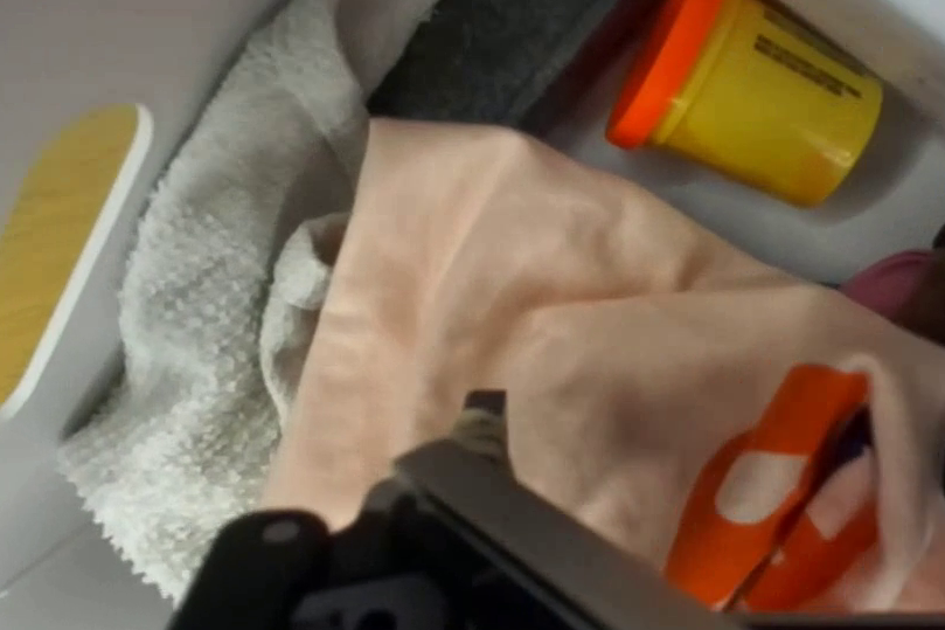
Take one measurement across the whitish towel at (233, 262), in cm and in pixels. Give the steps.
Actual size ≈ 4.5 cm
Edges: (136, 227), (324, 295)
Size in the image = √((324 − 136)² + (295 − 227)²) = 200 px
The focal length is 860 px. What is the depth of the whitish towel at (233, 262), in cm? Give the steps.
Depth = focal length × actual size / size in the image = 860 × 4.5 / 200 = 19.4 cm
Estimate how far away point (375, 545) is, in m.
0.110
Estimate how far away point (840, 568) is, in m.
0.150
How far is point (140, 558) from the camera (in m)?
0.227
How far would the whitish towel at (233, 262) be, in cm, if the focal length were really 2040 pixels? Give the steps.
Depth = focal length × actual size / size in the image = 2040 × 4.5 / 200 = 45.9 cm
